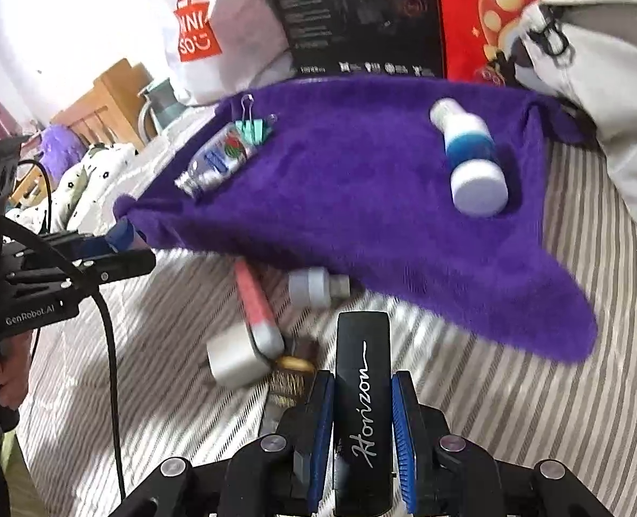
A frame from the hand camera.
> Along the viewing direction, how far away is the point at [538, 269]?
A. 22.9 cm B. 12.5 cm C. 42.0 cm
B.
> Range to the point at [498, 241]?
A. 12.4 cm B. 17.9 cm
B.
> What is the distance between the camera and the point at [152, 191]?
A. 29.5 cm B. 6.1 cm C. 13.4 cm
A.
> Camera-to-point at [536, 69] range?
A. 18.4 cm B. 64.1 cm C. 9.9 cm D. 34.4 cm
A.
> What's the z-distance of the point at [149, 391] from the camera?
A. 13.4 cm B. 43.9 cm C. 19.9 cm D. 29.5 cm
C.
